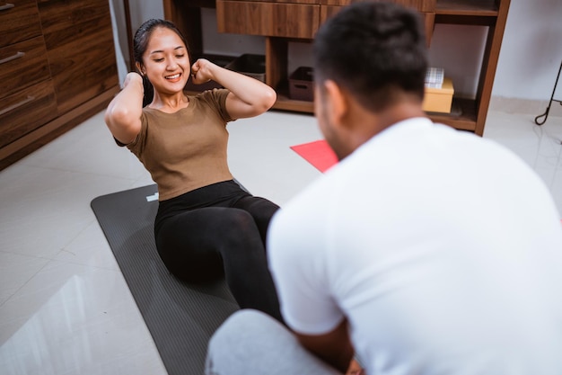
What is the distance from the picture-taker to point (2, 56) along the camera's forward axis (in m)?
2.36

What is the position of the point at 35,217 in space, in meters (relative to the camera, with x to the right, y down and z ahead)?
(-1.02, 0.12, 2.08)

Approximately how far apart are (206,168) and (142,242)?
483 millimetres

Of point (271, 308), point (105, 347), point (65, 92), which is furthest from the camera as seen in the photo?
point (65, 92)

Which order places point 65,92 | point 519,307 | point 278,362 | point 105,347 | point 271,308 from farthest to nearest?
point 65,92, point 105,347, point 271,308, point 278,362, point 519,307

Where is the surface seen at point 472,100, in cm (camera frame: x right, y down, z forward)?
(123, -56, 320)

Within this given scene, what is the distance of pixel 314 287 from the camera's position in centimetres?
70

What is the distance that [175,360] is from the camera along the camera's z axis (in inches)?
53.6

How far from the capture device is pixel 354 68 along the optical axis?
2.28ft

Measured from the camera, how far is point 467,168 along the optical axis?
0.69m

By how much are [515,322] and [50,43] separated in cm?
273

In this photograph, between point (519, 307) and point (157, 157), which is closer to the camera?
point (519, 307)

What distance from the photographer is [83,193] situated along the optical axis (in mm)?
2268

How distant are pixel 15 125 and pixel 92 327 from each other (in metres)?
1.46

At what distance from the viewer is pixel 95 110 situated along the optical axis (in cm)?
319

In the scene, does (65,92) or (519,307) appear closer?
(519,307)

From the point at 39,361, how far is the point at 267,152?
5.12 ft

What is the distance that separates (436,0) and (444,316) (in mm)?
2485

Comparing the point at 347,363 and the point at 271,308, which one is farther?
the point at 271,308

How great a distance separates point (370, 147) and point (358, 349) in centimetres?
30

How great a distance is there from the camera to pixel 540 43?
118 inches

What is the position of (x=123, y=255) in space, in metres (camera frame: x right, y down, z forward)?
(-0.57, 0.25, 1.81)

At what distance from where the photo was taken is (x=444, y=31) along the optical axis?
311 cm
